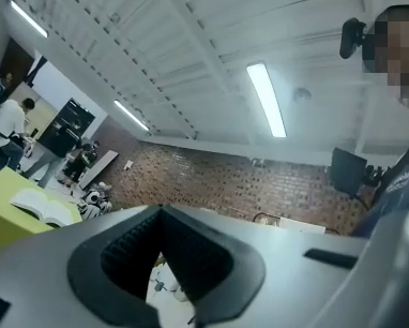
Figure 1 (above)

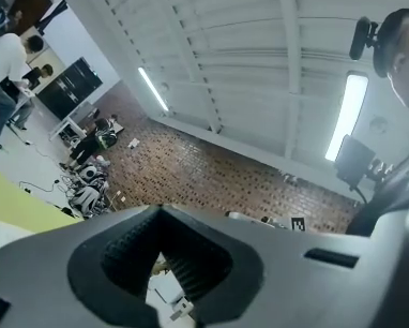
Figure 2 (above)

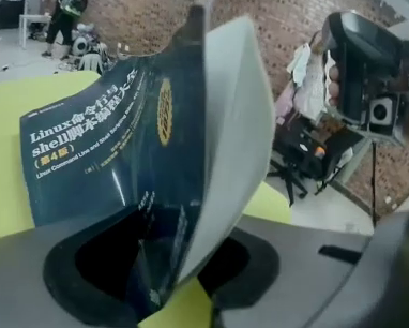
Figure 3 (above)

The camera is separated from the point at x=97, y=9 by 1.96 meters.
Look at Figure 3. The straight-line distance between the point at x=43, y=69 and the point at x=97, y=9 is 2.10 meters.
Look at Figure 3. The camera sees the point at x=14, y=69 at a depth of 1.00 meters.
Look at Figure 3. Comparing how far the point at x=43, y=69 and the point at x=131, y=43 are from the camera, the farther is the point at x=131, y=43.
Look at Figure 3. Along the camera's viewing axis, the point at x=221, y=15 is 1.66 meters out.
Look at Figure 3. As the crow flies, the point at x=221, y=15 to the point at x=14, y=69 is 3.14 meters.
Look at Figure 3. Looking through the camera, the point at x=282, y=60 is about 1.77 meters away.
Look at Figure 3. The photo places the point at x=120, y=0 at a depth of 1.79 meters.
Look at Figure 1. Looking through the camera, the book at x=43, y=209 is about 0.57 meters away.
